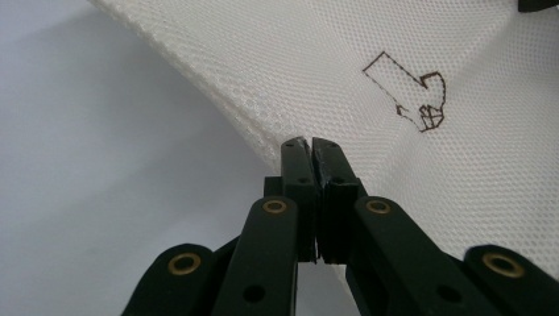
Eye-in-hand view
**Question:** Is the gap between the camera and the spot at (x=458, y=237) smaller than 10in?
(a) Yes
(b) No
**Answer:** a

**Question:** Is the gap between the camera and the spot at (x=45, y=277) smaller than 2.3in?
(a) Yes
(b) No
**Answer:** b

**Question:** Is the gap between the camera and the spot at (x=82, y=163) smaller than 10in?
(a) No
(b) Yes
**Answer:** b

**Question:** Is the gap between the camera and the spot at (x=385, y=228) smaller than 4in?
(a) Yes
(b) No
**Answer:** a

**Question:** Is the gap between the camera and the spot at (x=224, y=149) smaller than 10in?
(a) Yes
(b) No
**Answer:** a

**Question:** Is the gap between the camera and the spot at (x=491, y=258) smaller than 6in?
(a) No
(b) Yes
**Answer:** b

